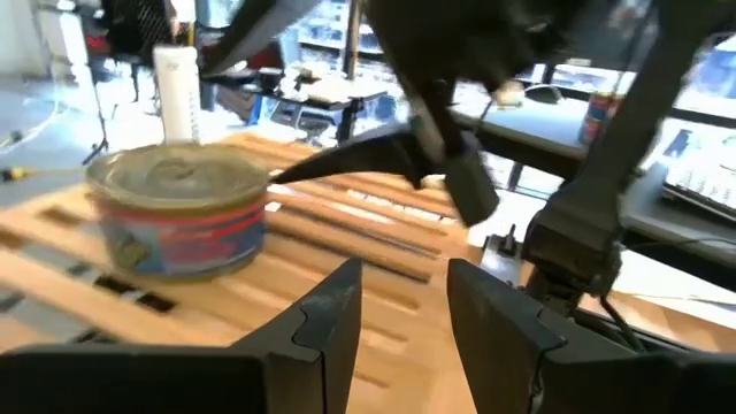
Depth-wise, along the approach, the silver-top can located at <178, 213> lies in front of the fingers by 5.6 cm.
